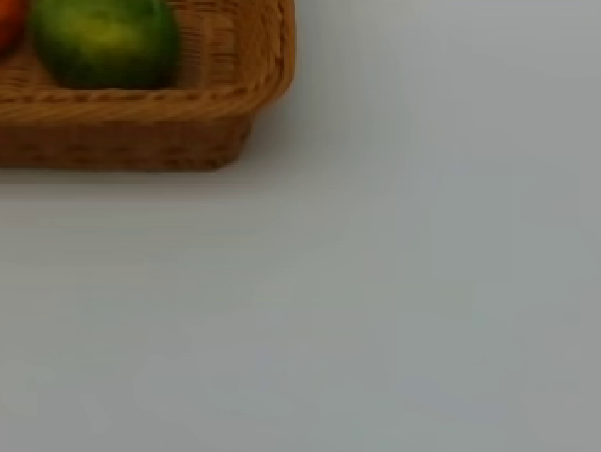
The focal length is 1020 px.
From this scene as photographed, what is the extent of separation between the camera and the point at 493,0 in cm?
65.7

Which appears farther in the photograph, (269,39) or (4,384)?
(269,39)

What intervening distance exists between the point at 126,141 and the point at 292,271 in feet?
0.351

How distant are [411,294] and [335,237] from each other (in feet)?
0.168

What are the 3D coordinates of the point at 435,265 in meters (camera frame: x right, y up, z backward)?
(0.065, -0.019, -0.500)

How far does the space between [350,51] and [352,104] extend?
49 mm

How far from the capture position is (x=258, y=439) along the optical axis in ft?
1.412

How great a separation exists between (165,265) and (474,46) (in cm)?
24.6

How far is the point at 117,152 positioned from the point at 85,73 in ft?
0.152

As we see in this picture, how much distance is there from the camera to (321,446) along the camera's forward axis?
0.428 m

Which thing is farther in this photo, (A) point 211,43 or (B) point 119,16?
(A) point 211,43

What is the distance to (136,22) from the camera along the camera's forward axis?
1.744 ft

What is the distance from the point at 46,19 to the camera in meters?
0.533

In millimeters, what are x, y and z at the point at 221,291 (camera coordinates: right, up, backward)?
(-38, -31, -487)

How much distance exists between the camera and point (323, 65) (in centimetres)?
61.0

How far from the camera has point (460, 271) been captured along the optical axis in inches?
19.63

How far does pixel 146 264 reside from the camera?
49.8 centimetres

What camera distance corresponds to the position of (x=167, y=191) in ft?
1.754

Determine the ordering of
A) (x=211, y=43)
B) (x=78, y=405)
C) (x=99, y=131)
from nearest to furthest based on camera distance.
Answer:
1. (x=78, y=405)
2. (x=99, y=131)
3. (x=211, y=43)

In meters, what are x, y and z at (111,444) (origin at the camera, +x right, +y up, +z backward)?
(-0.080, -0.092, -0.427)

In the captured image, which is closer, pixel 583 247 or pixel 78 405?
pixel 78 405

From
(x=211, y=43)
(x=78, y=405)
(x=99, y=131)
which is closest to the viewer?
(x=78, y=405)

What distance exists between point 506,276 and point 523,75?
158mm
